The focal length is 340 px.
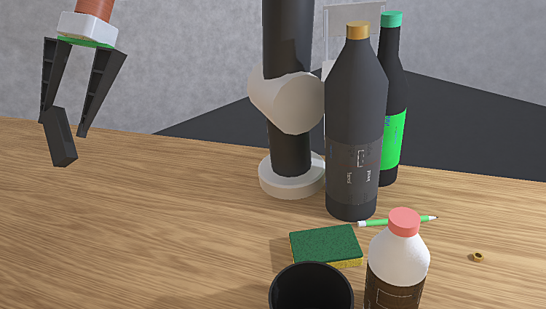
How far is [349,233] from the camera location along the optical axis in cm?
52.2

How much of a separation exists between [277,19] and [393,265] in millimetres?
356

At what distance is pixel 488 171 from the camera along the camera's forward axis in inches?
80.43

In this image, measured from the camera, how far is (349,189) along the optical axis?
0.54 meters

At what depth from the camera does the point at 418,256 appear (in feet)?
1.13

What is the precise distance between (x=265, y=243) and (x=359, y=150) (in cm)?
21.3

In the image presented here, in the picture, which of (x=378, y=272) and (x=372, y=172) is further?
(x=372, y=172)

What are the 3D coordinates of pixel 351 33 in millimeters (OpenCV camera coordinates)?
(99, -154, 433)

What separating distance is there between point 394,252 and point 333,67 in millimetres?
253

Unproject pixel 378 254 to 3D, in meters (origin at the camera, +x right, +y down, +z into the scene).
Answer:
(0.112, 0.105, 0.358)

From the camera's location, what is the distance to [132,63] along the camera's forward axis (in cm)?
253.9

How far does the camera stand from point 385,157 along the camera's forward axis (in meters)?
0.60

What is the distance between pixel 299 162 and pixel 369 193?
0.14 meters

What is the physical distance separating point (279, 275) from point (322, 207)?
0.791 ft

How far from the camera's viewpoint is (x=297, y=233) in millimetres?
533

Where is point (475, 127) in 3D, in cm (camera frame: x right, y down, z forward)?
(145.0, -19.3, 246.0)

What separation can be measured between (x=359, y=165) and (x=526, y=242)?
273 millimetres

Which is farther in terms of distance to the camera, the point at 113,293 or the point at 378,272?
the point at 113,293

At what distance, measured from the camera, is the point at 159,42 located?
8.532 feet

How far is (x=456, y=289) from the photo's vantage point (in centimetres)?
45.6
